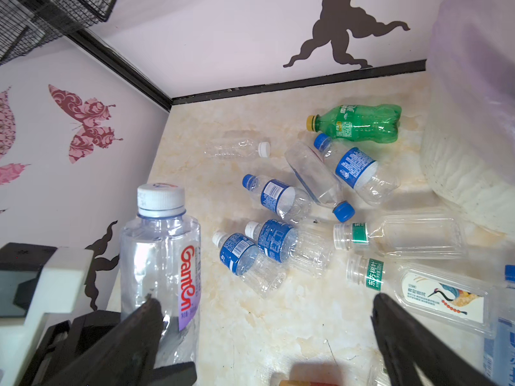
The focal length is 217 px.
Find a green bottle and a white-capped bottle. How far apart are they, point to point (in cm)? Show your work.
Green bottle: pixel (361, 123), depth ≈ 36.8 cm
White-capped bottle: pixel (160, 267), depth ≈ 15.1 cm
Difference in the image plane ≈ 27.9 cm
Depth difference = 36.8 − 15.1 = 21.7 cm
Total distance = √(difference in the image plane² + depth difference²) = √(27.9² + 21.7²) = 35.3 cm
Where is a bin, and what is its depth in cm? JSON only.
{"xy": [461, 186], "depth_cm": 25.2}
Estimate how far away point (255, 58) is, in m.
0.527
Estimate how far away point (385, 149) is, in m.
0.392
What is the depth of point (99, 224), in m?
0.623
